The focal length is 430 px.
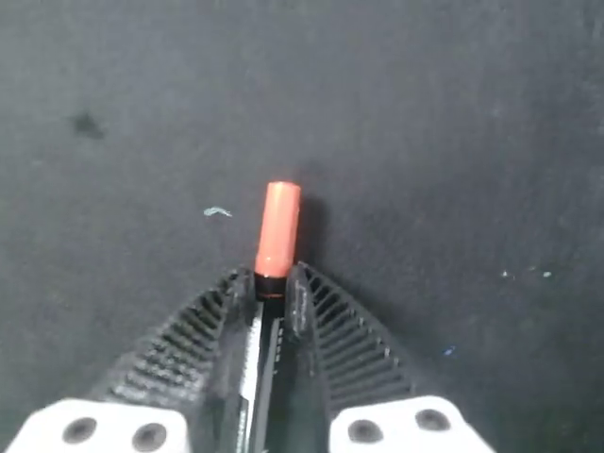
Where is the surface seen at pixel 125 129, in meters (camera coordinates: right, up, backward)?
(-0.055, 0.030, -0.139)

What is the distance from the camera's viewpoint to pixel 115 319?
0.140m

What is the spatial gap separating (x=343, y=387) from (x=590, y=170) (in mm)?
97

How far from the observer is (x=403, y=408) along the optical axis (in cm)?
7.9

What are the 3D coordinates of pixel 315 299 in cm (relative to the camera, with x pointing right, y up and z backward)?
(0.5, -2.0, -11.2)

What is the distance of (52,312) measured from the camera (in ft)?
0.468

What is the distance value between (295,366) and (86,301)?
0.072 m

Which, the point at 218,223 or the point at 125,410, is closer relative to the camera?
the point at 125,410

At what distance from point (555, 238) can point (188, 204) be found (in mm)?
111

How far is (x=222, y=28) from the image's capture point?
135mm

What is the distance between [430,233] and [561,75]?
5.9 centimetres

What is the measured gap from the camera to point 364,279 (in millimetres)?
132

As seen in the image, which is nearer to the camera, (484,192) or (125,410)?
(125,410)

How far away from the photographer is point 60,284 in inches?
5.60

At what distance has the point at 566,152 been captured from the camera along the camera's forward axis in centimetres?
12.5

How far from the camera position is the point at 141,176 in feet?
0.455

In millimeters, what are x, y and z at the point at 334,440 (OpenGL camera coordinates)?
(7, -38, -75)

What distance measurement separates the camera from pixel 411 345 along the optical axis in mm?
131

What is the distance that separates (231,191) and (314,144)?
3.0 centimetres

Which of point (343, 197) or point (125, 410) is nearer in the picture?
point (125, 410)

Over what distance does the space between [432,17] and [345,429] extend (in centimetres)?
11.5
